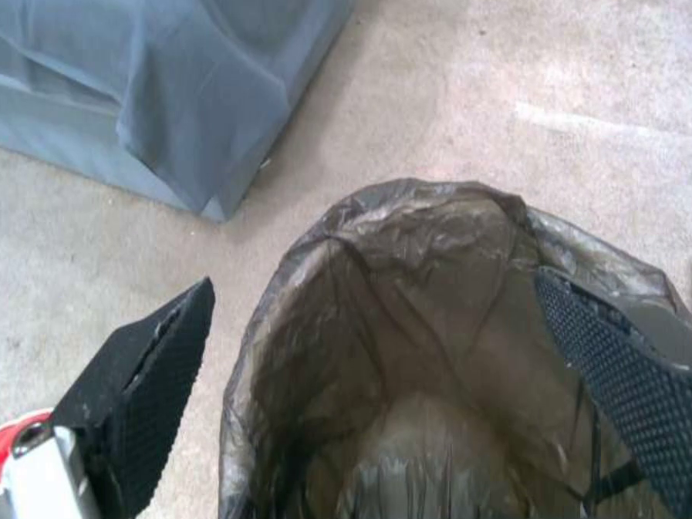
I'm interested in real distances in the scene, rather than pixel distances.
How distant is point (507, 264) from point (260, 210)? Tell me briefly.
Approximately 19.3 inches.

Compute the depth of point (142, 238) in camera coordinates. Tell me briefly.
Maybe 26.3 inches.

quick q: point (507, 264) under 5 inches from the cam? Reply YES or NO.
NO

